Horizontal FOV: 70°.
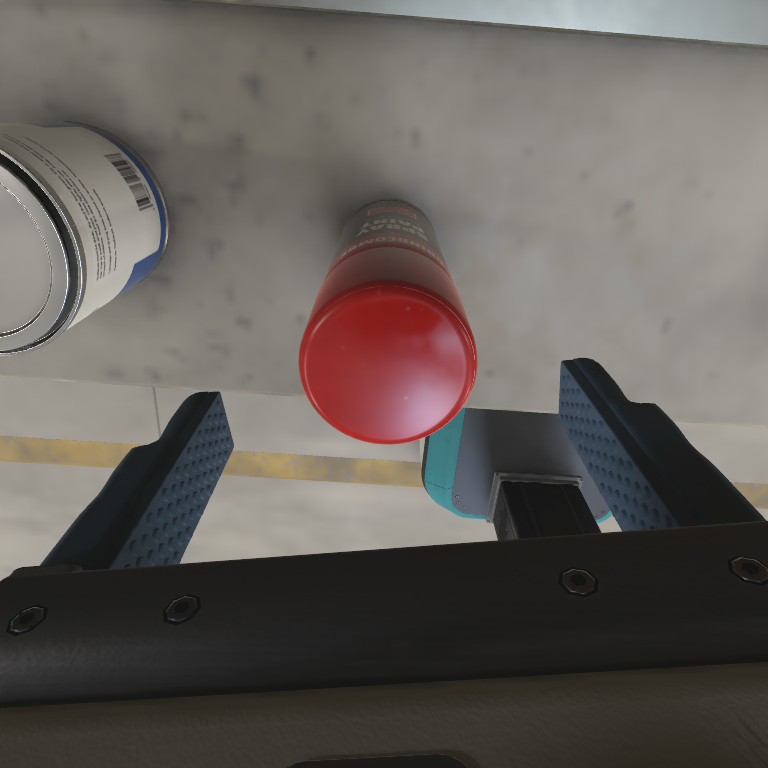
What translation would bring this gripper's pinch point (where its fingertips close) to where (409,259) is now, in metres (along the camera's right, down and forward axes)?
(0.008, -0.054, 0.044)

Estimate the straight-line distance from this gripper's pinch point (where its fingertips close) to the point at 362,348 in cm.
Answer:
3.1

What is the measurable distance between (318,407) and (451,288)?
2.67 inches

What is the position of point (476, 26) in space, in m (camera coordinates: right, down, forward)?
(0.053, -0.205, 0.312)

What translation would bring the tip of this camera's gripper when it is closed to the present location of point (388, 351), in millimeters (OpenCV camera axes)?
(-1, -17, 23)

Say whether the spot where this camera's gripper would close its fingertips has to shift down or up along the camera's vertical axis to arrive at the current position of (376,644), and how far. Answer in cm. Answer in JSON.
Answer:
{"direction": "down", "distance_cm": 2.4}

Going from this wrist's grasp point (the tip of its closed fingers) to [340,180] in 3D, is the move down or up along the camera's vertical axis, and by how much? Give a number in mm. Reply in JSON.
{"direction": "up", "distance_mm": 137}

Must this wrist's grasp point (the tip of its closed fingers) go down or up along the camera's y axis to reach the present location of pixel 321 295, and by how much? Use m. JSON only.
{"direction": "up", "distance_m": 0.039}

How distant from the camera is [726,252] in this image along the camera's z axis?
36.8cm

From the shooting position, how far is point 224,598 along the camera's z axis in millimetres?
71

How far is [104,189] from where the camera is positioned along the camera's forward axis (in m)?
0.29

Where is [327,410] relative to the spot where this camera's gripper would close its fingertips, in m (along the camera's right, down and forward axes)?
(-0.023, 0.003, 0.034)

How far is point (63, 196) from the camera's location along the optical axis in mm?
252

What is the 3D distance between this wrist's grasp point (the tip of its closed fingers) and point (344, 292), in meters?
0.04

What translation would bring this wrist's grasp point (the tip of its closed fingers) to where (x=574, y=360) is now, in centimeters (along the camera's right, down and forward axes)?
(5.2, -1.3, -0.9)

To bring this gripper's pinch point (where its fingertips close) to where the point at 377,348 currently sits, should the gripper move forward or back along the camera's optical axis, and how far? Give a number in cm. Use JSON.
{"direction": "forward", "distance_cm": 2.3}

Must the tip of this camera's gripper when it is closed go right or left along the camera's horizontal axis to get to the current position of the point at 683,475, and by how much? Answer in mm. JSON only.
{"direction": "right", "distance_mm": 55}

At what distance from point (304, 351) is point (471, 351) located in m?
0.06

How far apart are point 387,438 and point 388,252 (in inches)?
2.87

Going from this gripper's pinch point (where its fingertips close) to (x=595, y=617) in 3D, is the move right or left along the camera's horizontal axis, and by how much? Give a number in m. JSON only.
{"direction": "right", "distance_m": 0.022}
